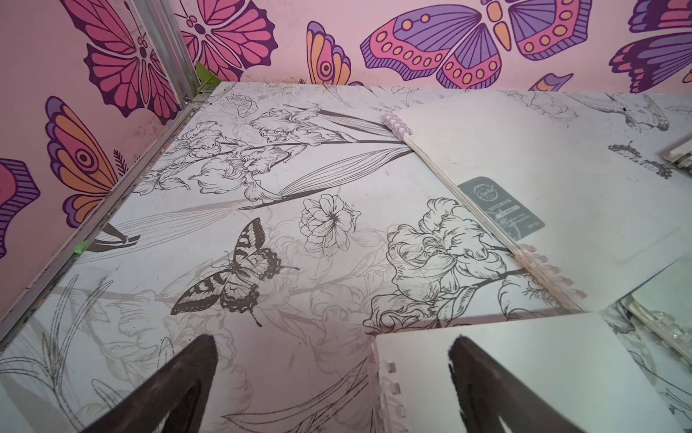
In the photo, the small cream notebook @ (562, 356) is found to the right of the gripper.
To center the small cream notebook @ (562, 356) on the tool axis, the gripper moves 14 centimeters to the right and 6 centimeters down.
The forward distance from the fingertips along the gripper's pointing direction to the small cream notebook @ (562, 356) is 3 centimeters.
